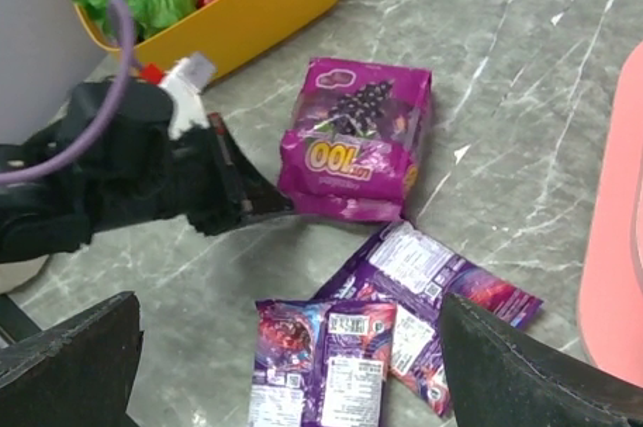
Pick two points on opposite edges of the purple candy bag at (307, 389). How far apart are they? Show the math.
True span ~ 11.9 cm
Edges: (252, 381), (381, 400)
Span in the image = sqrt((381 - 252)**2 + (400 - 381)**2) = 130 px
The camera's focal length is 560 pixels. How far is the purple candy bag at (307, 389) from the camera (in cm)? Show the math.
Distance = focal length * true span / span in the image = 560 * 11.9 / 130 = 51.3 cm
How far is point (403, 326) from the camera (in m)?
0.495
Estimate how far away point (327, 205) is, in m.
0.552
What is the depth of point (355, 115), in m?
0.542
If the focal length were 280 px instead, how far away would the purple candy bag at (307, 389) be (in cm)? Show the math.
Distance = focal length * true span / span in the image = 280 * 11.9 / 130 = 25.6 cm
